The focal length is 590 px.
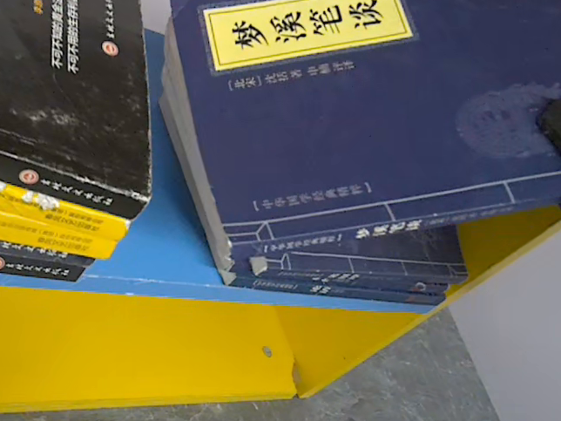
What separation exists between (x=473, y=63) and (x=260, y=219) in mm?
117

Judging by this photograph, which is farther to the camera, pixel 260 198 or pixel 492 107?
pixel 492 107

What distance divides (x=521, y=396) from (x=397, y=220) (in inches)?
20.61

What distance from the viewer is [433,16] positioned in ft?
1.05

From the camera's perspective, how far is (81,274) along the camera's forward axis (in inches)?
9.31

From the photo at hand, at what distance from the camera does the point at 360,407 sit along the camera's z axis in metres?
0.56

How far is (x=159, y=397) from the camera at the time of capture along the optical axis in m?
0.40

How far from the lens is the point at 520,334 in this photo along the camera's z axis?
73.9 centimetres

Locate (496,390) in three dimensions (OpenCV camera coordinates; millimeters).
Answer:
(231, 194, 728)

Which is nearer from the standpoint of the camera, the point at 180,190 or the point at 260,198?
the point at 260,198

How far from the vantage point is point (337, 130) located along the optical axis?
0.29 metres

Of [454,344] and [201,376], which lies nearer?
[201,376]

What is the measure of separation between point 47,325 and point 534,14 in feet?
1.01

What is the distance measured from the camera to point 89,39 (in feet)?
0.73

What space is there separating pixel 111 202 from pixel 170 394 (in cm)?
24.7

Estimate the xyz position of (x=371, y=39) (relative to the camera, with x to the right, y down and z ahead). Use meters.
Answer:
(0.037, -0.072, 0.310)

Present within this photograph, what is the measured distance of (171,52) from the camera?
12.29 inches

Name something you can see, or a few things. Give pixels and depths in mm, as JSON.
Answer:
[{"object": "thin navy paperback", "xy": [386, 84], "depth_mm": 299}]
